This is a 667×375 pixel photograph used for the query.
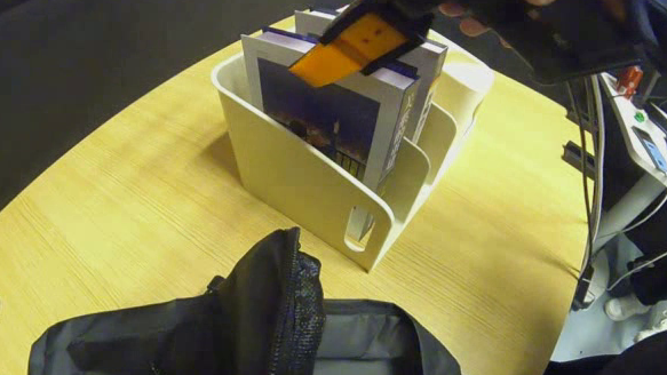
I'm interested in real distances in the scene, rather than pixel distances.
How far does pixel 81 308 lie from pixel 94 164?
269 millimetres

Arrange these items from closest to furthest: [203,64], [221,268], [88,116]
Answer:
[221,268], [88,116], [203,64]

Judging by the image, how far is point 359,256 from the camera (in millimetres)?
417

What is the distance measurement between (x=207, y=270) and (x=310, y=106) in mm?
242

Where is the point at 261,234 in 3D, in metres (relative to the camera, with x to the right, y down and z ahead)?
(-0.088, 0.066, 0.441)

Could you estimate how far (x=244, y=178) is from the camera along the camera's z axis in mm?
463

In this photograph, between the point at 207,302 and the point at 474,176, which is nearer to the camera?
the point at 207,302

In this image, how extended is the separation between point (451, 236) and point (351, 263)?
0.499ft

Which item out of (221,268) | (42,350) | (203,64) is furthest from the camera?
(203,64)

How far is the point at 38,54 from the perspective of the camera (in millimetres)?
338

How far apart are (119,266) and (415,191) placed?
376 mm

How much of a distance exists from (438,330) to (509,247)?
7.40 inches

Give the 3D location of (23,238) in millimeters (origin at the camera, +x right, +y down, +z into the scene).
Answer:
(-448, 62, 391)

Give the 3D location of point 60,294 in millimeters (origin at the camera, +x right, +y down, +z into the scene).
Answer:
(-343, 142, 349)

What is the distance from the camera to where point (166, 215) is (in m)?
0.445

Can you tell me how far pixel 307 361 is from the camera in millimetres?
124

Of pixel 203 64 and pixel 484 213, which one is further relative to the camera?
pixel 203 64

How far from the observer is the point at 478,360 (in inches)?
14.72

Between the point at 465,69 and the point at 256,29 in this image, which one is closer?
the point at 465,69

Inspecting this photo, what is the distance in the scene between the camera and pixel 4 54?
28.9 centimetres

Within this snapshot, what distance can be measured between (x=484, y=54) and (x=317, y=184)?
1.008 m

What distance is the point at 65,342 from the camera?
0.843 ft

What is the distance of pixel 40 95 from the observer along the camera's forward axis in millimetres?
380
